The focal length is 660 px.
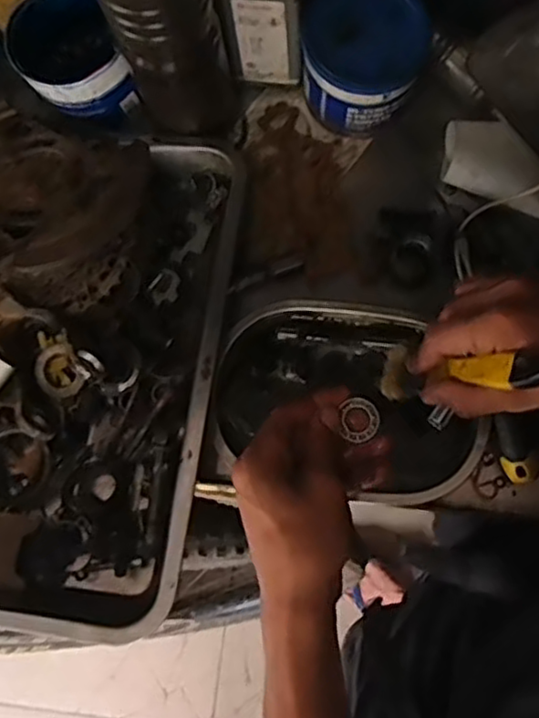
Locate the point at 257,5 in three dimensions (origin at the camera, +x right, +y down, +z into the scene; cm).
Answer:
(-0.9, -27.3, 49.4)

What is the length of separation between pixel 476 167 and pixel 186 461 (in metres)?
0.33

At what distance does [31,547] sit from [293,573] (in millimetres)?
231

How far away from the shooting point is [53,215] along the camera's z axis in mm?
512

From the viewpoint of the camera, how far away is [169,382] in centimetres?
53.3

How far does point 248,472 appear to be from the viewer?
0.42 metres

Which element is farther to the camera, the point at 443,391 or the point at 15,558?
the point at 15,558

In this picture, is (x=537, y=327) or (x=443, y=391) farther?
(x=443, y=391)

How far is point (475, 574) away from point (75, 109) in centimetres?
49.1

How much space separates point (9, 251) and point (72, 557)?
0.23 m

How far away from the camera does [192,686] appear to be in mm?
1354

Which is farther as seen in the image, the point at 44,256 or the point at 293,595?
the point at 44,256

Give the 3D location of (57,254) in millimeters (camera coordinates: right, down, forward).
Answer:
(-163, -81, 517)

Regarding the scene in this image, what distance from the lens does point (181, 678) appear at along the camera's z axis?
135.2cm

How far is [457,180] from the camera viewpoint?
0.55 metres

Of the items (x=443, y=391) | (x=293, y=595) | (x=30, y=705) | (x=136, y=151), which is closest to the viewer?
(x=293, y=595)

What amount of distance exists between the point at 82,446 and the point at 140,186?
0.21 m

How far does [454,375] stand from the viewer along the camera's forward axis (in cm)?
42.4

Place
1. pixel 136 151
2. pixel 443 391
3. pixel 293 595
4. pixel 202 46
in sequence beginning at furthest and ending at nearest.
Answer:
pixel 136 151
pixel 202 46
pixel 443 391
pixel 293 595

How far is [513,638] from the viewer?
396mm

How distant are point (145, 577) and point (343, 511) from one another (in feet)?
0.61

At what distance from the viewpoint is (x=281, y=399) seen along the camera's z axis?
1.769 feet

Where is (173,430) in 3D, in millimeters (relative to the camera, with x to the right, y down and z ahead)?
(-75, 55, 529)
